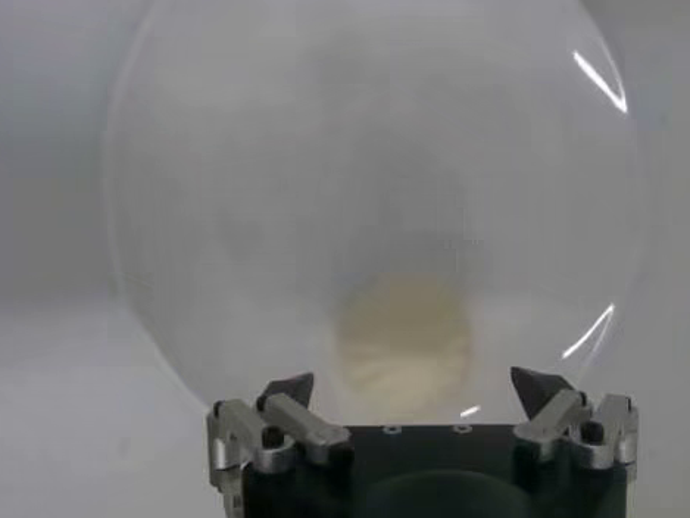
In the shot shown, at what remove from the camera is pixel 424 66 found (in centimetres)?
28.5

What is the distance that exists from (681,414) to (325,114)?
1.157 ft

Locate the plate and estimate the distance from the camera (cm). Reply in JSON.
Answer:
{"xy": [214, 181], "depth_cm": 26.2}

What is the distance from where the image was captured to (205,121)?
25.6 centimetres

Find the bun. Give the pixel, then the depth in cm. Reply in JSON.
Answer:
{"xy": [402, 334], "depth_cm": 29.3}

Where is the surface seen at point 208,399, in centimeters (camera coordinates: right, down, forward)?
(-7.2, 7.5, 26.4)

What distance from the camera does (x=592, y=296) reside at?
0.311 metres

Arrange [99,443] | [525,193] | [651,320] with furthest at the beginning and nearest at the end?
[651,320], [525,193], [99,443]

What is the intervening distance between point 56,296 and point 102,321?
24 millimetres

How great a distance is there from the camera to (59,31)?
25.4 centimetres

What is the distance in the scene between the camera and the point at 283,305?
0.277m

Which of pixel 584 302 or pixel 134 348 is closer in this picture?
pixel 134 348

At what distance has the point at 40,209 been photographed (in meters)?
0.256

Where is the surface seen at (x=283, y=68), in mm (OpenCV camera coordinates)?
(-32, -102, 266)

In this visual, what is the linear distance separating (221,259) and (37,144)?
103mm

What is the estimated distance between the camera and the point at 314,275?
28.0 centimetres

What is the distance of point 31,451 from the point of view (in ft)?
0.853

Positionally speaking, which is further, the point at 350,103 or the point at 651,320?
the point at 651,320

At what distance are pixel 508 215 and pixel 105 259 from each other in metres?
0.233
